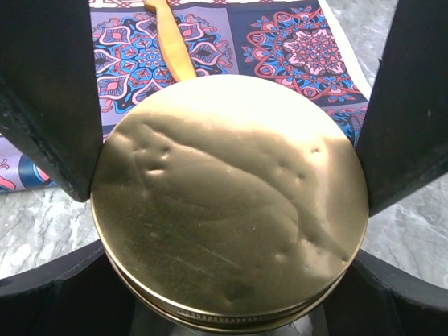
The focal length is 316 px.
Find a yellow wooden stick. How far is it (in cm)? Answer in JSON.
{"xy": [171, 42], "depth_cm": 21.5}
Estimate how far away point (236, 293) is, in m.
0.08
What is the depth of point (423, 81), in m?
0.07
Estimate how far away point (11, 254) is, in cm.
14.6
